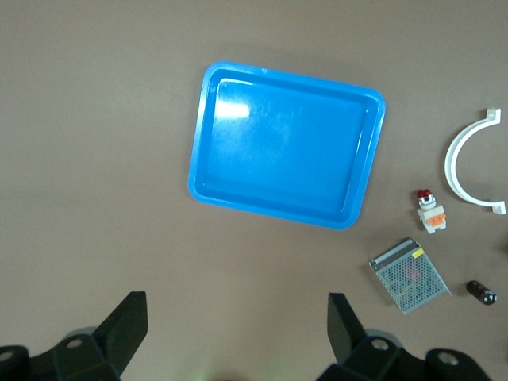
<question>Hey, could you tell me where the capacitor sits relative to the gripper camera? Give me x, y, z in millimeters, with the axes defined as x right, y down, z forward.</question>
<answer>(436, 193, 579)</answer>
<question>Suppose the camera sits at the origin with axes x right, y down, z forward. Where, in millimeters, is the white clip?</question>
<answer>(429, -135, 552)</answer>
